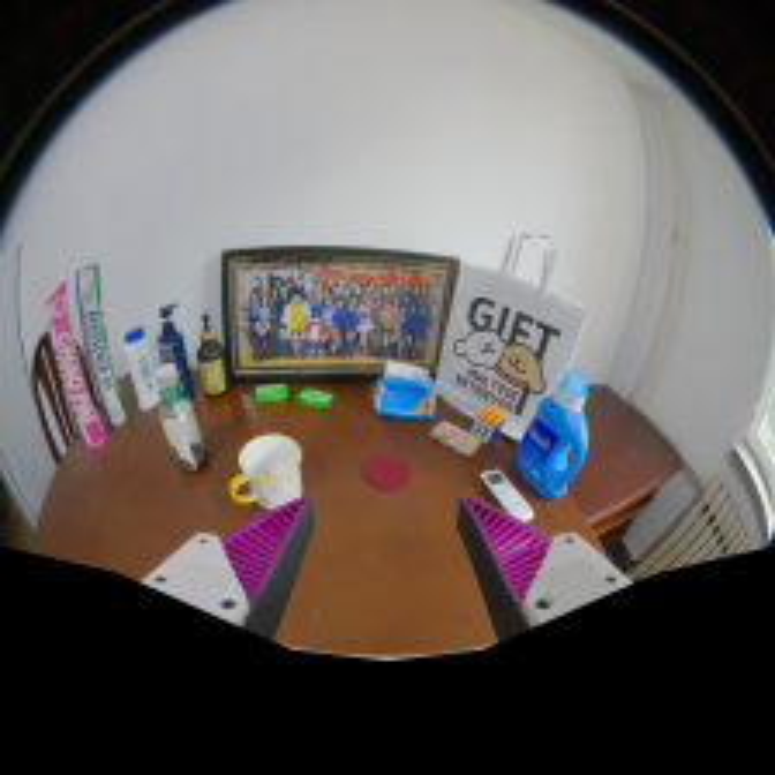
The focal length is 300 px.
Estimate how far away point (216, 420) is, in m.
0.588
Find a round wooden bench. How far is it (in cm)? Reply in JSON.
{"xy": [382, 572], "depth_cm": 36.7}
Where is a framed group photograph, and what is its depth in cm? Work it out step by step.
Location: (340, 309)
Opposite edges: (340, 250), (340, 375)
Size in pixels = 375 − 250 = 125 px
Actual size ≈ 31.7 cm
Distance from the camera = focal length × actual size / size in pixels = 300 × 31.7 / 125 = 76.1 cm
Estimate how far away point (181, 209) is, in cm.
53.1
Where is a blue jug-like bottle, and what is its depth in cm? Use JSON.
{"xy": [551, 434], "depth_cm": 48.7}
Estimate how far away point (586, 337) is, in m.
1.037
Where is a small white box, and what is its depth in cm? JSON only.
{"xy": [454, 434], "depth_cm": 62.7}
